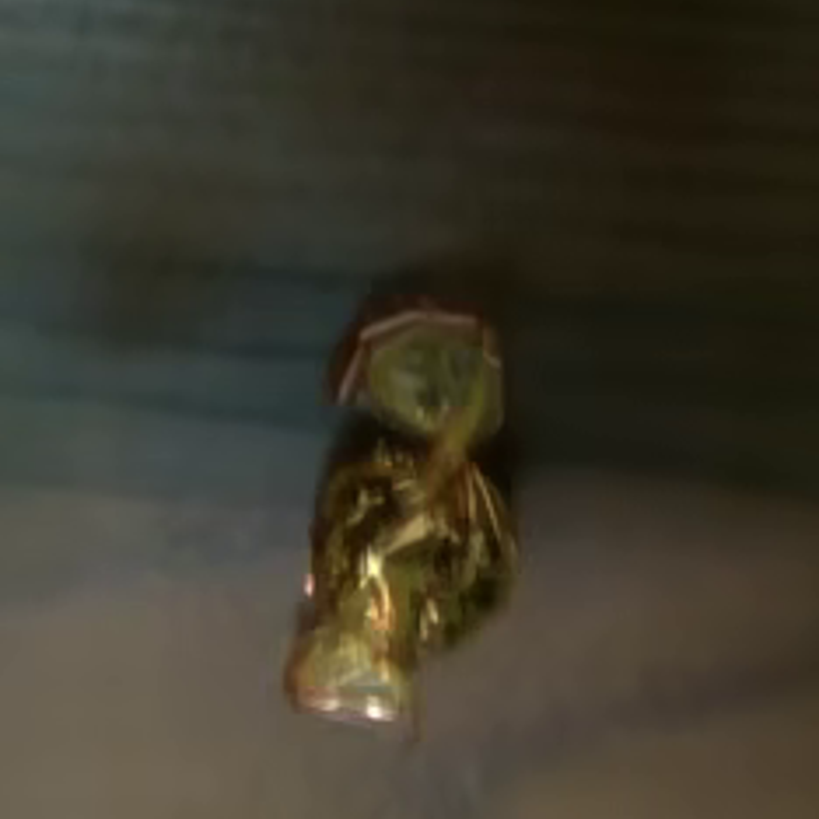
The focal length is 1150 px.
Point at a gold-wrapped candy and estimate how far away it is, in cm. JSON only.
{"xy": [407, 579], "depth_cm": 11.9}
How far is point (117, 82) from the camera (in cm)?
10.9
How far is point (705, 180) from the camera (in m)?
0.12
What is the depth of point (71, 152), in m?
0.11
